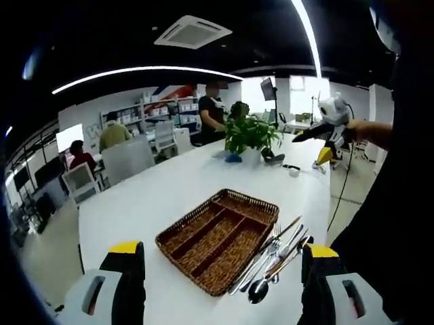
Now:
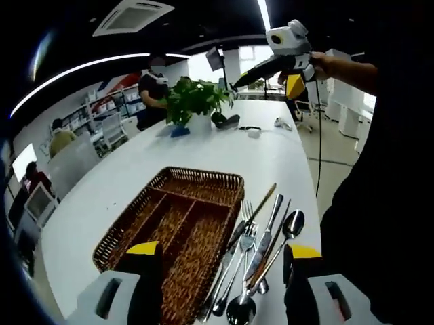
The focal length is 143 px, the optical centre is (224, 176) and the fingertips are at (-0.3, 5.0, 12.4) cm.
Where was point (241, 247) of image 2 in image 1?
[267, 252]
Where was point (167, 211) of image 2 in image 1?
[221, 220]
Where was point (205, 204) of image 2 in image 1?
[251, 220]
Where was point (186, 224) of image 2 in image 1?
[236, 230]
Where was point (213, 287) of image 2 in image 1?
[244, 272]
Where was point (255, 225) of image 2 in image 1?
[280, 240]
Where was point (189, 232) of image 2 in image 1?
[236, 236]
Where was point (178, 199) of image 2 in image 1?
[232, 213]
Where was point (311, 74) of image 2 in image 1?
[340, 145]
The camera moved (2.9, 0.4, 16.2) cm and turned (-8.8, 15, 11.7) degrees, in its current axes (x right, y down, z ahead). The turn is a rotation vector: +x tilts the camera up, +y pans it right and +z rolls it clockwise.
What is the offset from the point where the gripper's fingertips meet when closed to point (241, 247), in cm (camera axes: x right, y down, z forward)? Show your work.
In image 1: (267, 252)
Lens distortion: too large to triangulate
Depth by eye: about 25.1 cm
Right of the camera: about 3.1 cm
Down from the camera: about 13.8 cm
Offset = (right, down, depth) - fingertips = (3.1, 13.8, 25.1) - (-0.3, 5.0, 12.4) = (3.4, 8.8, 12.7) cm
Would the fingertips close on that exact spot? no
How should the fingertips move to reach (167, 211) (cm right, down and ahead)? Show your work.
In image 1: (221, 220)
Lens distortion: too large to triangulate
Depth by eye: about 33.1 cm
Right of the camera: about -14.5 cm
Down from the camera: about 8.9 cm
Offset = (right, down, depth) - fingertips = (-14.5, 8.9, 33.1) - (-0.3, 5.0, 12.4) = (-14.2, 3.9, 20.7) cm
Would the fingertips close on that exact spot? no
